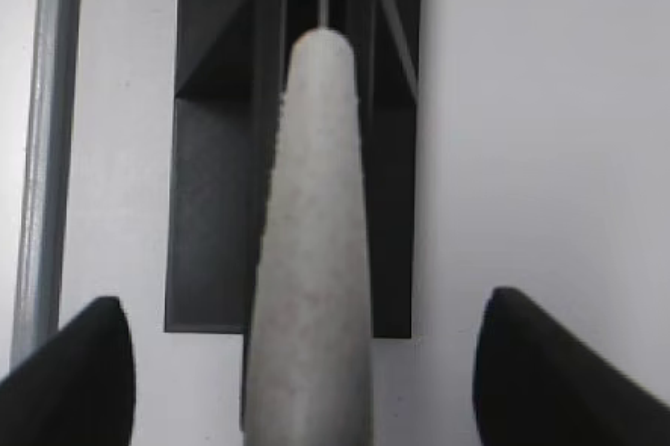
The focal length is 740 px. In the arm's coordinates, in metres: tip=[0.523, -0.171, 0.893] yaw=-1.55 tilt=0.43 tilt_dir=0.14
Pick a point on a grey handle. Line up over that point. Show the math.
Grey handle: pixel (313, 315)
Going straight down, the gripper lands at: (308, 353)
Gap right in the image ~ 0.002 m
Gap up in the image ~ 0.010 m
Image right, in the arm's axes = (cos(yaw), sin(yaw)) = (cos(-1.55), sin(-1.55)) = (0.021, -1.000)
Image up, in the arm's axes = (-sin(yaw), cos(yaw)) = (1.000, 0.021)
Move = gap right * image right + gap up * image up = 0.002 * (0.021, -1.000) + 0.010 * (1.000, 0.021) = (0.010, -0.002) m
Goal = tip + move = (0.523, -0.171) + (0.010, -0.002) = (0.533, -0.173) m
Distance to move = sqrt(0.010**2 + (-0.002)**2) = 0.010 m
Lined up to begin with (within 0.02 m)? 0.010 < 0.02, so yes
